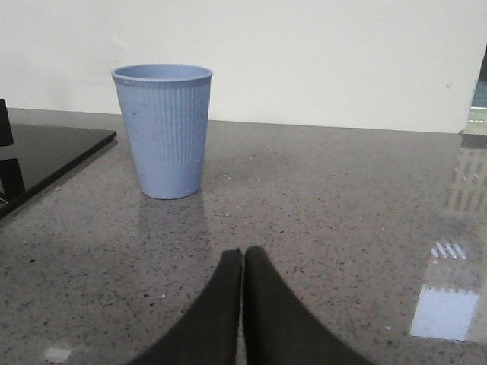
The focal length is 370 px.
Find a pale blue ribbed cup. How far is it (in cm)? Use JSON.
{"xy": [163, 98], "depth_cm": 27.7}
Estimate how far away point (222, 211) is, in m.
0.315
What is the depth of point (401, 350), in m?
0.192
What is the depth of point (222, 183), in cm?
36.6
